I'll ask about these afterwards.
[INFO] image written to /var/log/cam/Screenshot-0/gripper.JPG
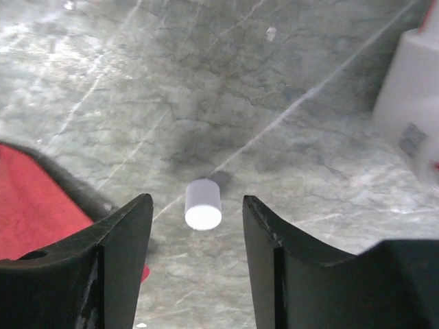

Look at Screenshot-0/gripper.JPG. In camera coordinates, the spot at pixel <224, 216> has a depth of 0.19 metres.
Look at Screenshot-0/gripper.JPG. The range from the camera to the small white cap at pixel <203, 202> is 0.16 metres.
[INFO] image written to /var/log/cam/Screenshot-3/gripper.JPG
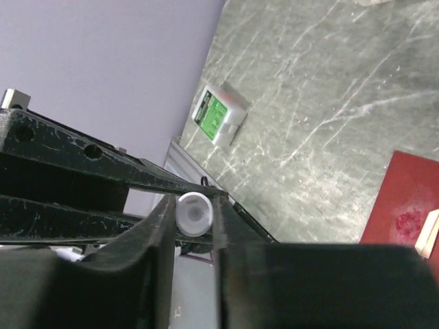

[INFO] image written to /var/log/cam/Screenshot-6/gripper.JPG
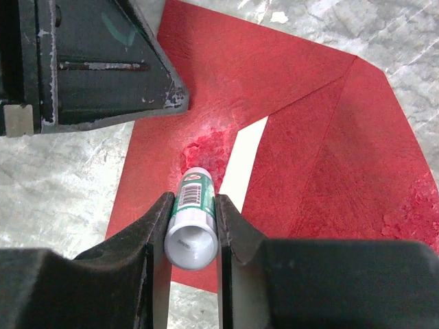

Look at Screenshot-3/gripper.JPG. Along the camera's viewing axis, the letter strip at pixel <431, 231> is 0.36 metres out.
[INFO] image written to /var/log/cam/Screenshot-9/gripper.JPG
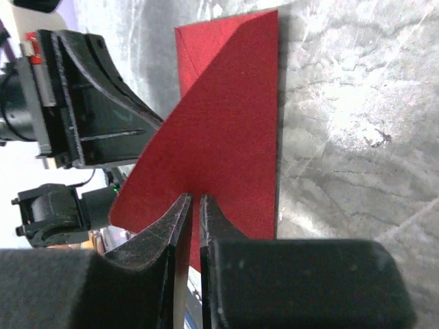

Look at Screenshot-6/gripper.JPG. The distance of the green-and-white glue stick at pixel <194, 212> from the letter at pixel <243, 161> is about 0.07 metres.
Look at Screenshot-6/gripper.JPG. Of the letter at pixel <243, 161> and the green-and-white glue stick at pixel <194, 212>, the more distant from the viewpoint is the letter.
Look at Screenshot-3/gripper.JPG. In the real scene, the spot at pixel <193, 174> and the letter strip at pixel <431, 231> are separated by 0.48 metres, point to point.
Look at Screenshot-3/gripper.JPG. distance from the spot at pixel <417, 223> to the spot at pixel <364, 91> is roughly 0.19 metres
